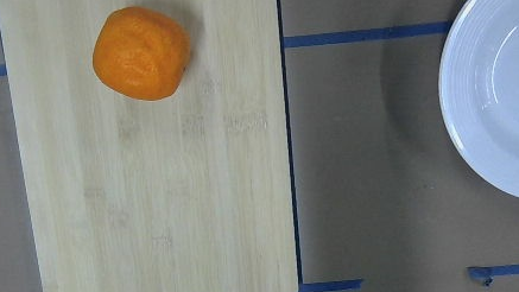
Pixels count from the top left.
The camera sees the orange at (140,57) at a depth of 41.3cm.
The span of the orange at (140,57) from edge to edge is 6.8cm.
